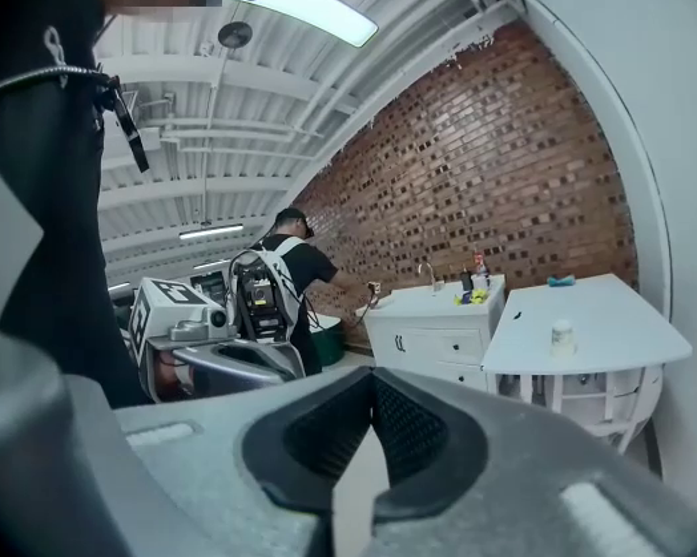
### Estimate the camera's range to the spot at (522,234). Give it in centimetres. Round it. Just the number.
95

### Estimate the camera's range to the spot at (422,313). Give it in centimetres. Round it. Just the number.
112

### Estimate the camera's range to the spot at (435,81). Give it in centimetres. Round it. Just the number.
102

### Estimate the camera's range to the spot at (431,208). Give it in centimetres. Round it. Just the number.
138

